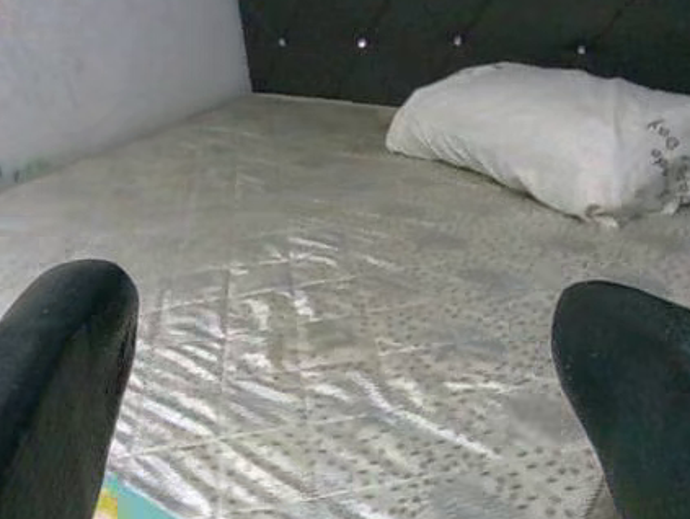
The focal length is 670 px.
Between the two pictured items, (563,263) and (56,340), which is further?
(563,263)

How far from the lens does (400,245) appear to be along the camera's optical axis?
39.02 inches

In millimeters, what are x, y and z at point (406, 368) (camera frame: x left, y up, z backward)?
(-67, -119, -731)

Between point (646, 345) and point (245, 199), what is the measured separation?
45.09 inches

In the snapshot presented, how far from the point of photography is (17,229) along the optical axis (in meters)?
1.161

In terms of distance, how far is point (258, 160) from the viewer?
54.75 inches

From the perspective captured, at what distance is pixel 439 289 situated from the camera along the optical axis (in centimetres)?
87.3

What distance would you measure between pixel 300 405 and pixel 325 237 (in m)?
0.393

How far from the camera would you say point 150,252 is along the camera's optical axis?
1037 mm

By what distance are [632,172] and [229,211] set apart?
64.4 centimetres

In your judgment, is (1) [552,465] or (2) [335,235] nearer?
(1) [552,465]

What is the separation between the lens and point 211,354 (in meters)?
0.776

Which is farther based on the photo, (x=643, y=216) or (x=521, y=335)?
(x=643, y=216)

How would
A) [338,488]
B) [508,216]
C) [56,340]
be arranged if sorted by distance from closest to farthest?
[56,340] < [338,488] < [508,216]

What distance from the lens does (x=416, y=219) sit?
1.069 metres

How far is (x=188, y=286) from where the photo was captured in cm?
92.4

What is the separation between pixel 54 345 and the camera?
73 mm

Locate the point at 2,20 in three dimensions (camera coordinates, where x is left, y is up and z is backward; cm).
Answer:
(70.0, 48.9, -131.1)

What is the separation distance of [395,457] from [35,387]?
579mm

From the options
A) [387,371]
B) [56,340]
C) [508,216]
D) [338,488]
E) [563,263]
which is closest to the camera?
[56,340]

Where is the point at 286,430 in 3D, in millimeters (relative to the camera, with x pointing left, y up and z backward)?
(58, -169, -656)

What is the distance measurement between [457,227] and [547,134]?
0.220m

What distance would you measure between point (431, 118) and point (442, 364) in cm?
68.4
